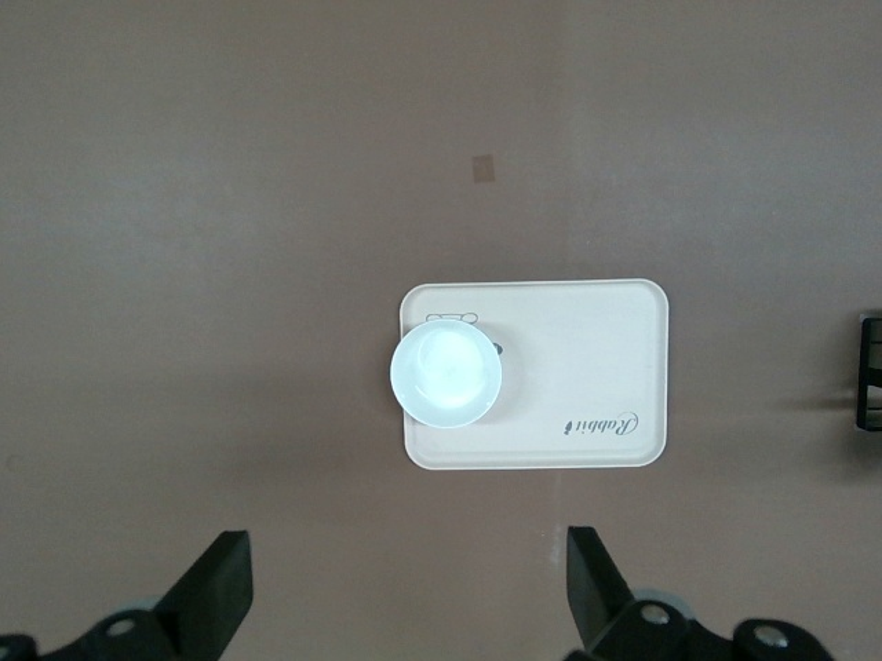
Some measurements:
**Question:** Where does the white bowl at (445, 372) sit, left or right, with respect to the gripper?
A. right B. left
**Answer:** A.

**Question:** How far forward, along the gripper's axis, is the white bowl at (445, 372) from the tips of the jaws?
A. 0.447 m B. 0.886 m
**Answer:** A.

